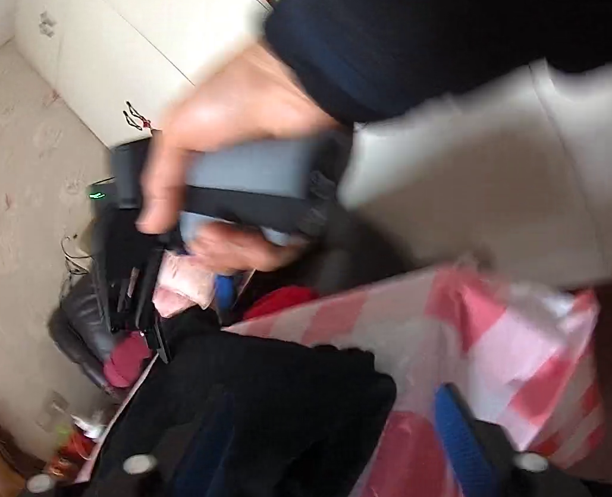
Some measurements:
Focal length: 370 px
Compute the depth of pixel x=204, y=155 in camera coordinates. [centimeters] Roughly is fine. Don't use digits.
Seventeen centimetres.

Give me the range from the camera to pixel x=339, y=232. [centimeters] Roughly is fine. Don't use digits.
One hundred five centimetres.

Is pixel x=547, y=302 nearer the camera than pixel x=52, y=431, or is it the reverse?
Pixel x=547, y=302.

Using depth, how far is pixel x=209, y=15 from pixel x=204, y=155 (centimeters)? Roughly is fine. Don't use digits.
Ninety-six centimetres.

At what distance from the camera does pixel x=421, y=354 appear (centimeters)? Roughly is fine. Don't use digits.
Eighteen centimetres.

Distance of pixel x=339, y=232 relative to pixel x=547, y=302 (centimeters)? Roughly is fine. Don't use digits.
Eighty-four centimetres.

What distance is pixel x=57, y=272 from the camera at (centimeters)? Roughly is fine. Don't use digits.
One hundred thirty-nine centimetres.

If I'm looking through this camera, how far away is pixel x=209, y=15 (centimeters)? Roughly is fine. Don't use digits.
Eighty-seven centimetres.

